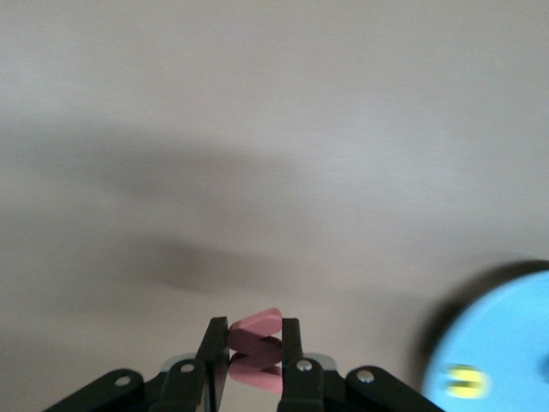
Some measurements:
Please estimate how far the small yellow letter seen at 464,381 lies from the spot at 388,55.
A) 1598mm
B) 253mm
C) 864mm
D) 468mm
B
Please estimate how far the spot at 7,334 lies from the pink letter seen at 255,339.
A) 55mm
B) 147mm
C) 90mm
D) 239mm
D
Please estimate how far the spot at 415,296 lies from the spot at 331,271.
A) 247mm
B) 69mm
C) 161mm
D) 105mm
B
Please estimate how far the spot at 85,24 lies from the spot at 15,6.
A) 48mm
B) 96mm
A
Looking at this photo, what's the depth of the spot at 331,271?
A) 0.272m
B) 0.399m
A
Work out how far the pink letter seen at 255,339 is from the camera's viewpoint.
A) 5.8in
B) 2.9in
A
